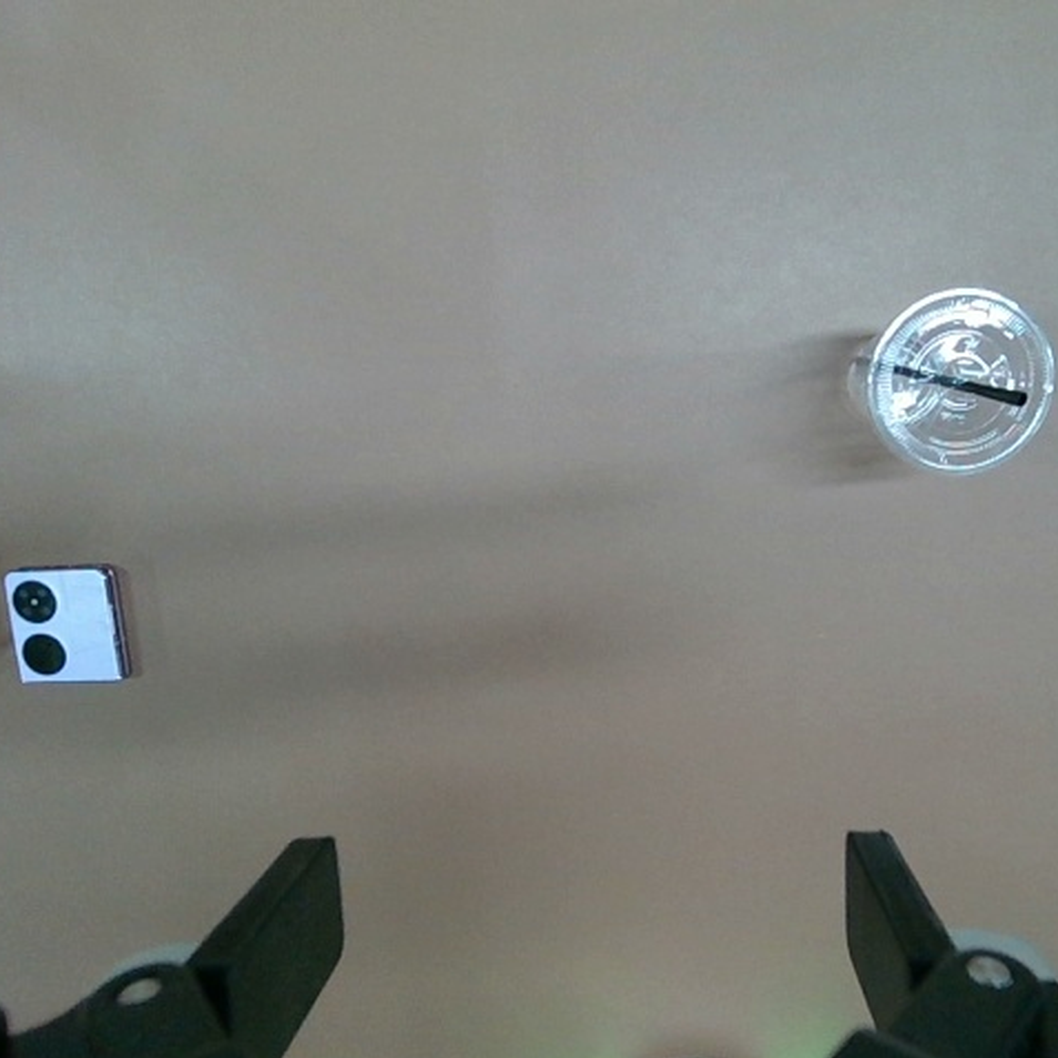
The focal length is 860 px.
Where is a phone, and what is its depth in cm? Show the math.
Pixel: (65, 608)
Edge pixels: (59, 566), (75, 682)
Size in the image = sqrt((75 - 59)^2 + (682 - 566)^2) = 117 px
True size ≈ 8.7 cm
Distance from the camera = focal length * true size / size in the image = 860 * 8.7 / 117 = 63.9 cm
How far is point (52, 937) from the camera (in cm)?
68.5
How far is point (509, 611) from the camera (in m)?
0.62
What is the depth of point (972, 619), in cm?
61.7
